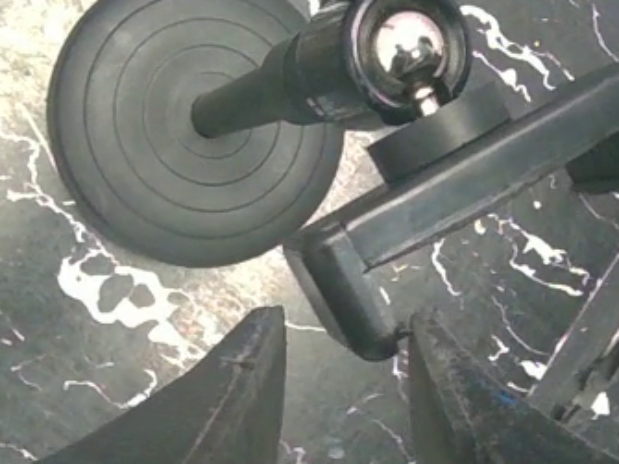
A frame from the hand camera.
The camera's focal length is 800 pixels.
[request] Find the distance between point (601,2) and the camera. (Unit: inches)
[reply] 14.7 in from the camera.
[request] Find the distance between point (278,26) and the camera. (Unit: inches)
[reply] 12.5 in from the camera.
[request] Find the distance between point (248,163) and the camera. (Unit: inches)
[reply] 12.5 in from the camera.
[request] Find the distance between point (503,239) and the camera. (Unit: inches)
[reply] 14.3 in from the camera.
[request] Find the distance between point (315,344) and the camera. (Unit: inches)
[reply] 13.2 in from the camera.
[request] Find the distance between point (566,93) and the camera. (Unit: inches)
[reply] 5.4 in from the camera.
